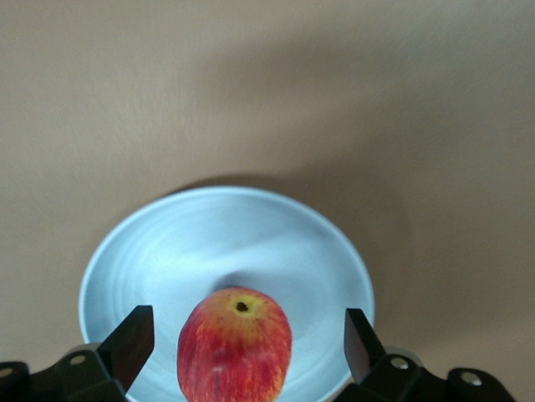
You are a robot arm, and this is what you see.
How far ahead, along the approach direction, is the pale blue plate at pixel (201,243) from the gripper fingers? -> 5.9 cm along the approach axis.
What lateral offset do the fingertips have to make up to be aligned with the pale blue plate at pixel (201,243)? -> Best guess: 3.7 cm to the left.
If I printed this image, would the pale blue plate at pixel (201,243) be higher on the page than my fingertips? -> Yes.
